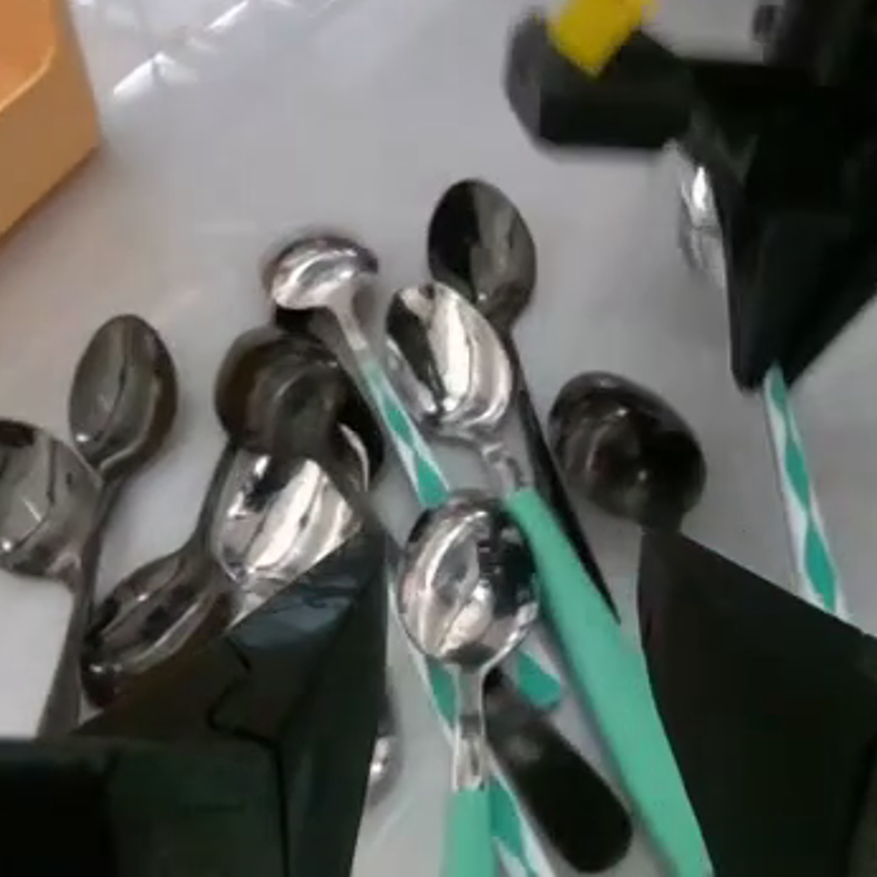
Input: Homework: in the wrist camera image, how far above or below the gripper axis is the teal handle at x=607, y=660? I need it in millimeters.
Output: down: 77 millimeters
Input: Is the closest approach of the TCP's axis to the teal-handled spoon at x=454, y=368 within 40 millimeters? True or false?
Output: true
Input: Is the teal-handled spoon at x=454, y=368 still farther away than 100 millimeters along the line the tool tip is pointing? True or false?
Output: true
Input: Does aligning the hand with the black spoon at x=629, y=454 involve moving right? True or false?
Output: true
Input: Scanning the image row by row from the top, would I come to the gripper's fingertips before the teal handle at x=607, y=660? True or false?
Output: true
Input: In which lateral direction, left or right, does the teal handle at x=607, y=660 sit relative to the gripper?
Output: right
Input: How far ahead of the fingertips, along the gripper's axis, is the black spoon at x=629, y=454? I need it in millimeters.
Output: about 136 millimeters
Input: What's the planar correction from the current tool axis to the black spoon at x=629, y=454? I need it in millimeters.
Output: right: 52 millimeters, down: 38 millimeters
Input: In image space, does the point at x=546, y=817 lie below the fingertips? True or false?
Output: true
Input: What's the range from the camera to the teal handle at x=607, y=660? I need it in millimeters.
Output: about 218 millimeters
